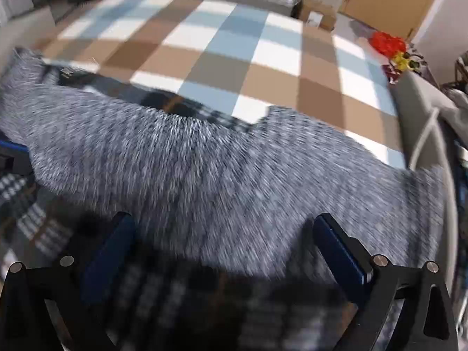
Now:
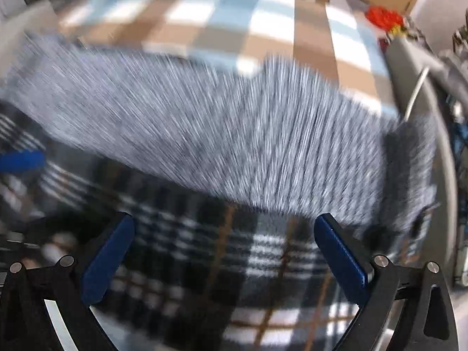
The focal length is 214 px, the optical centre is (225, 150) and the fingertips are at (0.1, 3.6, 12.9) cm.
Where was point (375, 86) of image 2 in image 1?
[382, 127]
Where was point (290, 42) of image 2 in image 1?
[295, 74]
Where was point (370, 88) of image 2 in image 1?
[376, 129]
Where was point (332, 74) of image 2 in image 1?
[337, 112]
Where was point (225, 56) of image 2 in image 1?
[225, 88]
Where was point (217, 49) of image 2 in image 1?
[216, 78]
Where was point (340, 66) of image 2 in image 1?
[346, 102]
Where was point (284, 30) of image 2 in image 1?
[289, 62]
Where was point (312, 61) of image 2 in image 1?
[317, 96]
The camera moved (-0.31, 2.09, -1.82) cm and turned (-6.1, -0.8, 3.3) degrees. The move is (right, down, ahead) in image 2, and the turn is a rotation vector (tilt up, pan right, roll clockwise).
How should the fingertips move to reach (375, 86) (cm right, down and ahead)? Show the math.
In image 1: (382, 127)
Lens distortion: too large to triangulate
Estimated depth ≈ 23.2 cm
Right of the camera ≈ 20.7 cm
Down from the camera ≈ -8.9 cm
Offset = (right, down, depth) - fingertips = (20.7, -8.9, 23.2) - (0.1, 3.6, 12.9) = (20.6, -12.5, 10.3) cm
Would the fingertips close on that exact spot? no
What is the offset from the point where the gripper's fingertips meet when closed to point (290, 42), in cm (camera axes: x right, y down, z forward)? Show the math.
In image 1: (295, 74)
Lens distortion: too large to triangulate
Estimated depth ≈ 25.2 cm
Right of the camera ≈ 8.8 cm
Down from the camera ≈ -14.6 cm
Offset = (right, down, depth) - fingertips = (8.8, -14.6, 25.2) - (0.1, 3.6, 12.9) = (8.7, -18.2, 12.3) cm
Would the fingertips close on that exact spot? no
